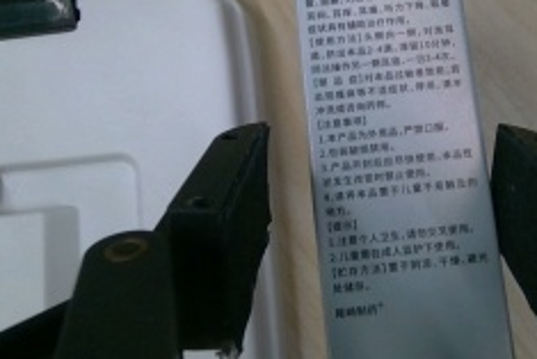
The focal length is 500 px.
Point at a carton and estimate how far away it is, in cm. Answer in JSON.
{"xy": [396, 78], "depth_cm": 10.3}
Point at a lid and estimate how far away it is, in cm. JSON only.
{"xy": [53, 99], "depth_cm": 16.6}
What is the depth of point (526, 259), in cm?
8.0
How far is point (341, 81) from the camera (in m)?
0.10
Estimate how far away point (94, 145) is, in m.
0.16
